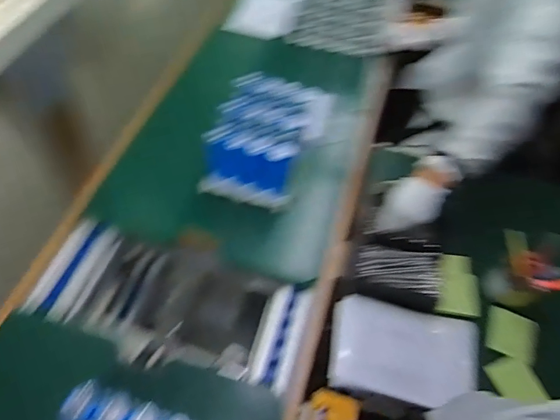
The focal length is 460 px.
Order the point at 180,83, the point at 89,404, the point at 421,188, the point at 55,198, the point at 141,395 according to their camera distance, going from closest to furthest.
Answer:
the point at 89,404 → the point at 141,395 → the point at 421,188 → the point at 180,83 → the point at 55,198

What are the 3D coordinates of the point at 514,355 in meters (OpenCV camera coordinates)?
(0.429, 0.266, 0.844)

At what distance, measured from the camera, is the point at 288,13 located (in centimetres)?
130.8

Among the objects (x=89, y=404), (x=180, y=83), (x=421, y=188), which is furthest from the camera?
(x=180, y=83)

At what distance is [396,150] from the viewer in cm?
117.8

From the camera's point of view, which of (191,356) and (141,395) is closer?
(141,395)

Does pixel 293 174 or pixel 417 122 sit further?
pixel 417 122

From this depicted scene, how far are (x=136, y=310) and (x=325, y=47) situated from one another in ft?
3.062

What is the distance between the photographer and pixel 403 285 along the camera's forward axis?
883 millimetres

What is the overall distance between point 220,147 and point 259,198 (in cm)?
14.8

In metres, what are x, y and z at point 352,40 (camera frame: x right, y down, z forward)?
(0.206, -0.481, 1.288)

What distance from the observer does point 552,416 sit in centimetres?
36.3

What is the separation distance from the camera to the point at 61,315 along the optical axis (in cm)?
83.1

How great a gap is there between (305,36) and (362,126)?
0.414 m

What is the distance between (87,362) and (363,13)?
1051mm

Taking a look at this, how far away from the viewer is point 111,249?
0.952 meters

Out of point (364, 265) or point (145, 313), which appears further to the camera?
point (145, 313)

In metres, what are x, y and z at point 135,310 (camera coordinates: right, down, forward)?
(-0.403, 0.280, 1.274)

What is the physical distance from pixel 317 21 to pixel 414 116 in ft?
1.323

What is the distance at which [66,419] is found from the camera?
1.875ft

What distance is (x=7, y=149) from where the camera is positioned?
44.56 inches

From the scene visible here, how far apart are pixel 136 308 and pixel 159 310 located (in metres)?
0.074

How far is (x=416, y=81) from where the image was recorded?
1333 millimetres
